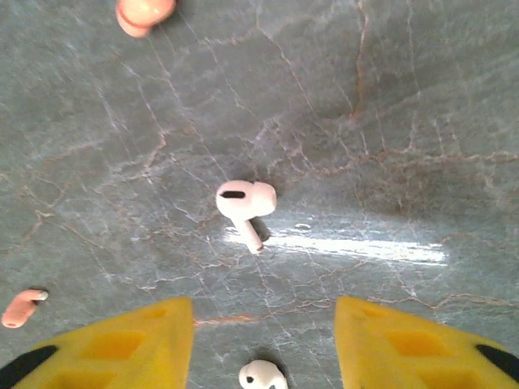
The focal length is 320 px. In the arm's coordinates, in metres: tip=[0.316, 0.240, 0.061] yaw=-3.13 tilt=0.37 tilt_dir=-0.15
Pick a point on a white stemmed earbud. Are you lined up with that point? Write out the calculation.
White stemmed earbud: pixel (260, 374)
Spot straight below the gripper: (301, 240)
Error right in the image ≈ -0.014 m
Error up in the image ≈ -0.074 m
Image right, in the arm's axes = (cos(yaw), sin(yaw)) = (cos(-3.13), sin(-3.13)) = (-1.000, -0.012)
Image up, in the arm's axes = (-sin(yaw), cos(yaw)) = (0.012, -1.000)
Move = error right × image right + error up × image up = -0.014 × (-1.000, -0.012) + (-0.074) × (0.012, -1.000) = (0.013, 0.074) m
Goal = tip + move = (0.316, 0.240) + (0.013, 0.074) = (0.329, 0.314) m
Length of the move = √(0.013² + 0.074²) = 0.075 m
Lined up (within 0.02 m)? 0.075 ≥ 0.02, so no
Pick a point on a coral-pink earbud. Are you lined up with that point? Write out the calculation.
Coral-pink earbud: pixel (138, 15)
Spot straight below the gripper: (301, 240)
Error right in the image ≈ -0.055 m
Error up in the image ≈ 0.083 m
Image right, in the arm's axes = (cos(yaw), sin(yaw)) = (cos(-3.13), sin(-3.13)) = (-1.000, -0.012)
Image up, in the arm's axes = (-sin(yaw), cos(yaw)) = (0.012, -1.000)
Move = error right × image right + error up × image up = -0.055 × (-1.000, -0.012) + 0.083 × (0.012, -1.000) = (0.056, -0.082) m
Goal = tip + move = (0.316, 0.240) + (0.056, -0.082) = (0.372, 0.158) m
Length of the move = √(0.056² + (-0.082)²) = 0.099 m
Lined up (within 0.02 m)? 0.099 ≥ 0.02, so no
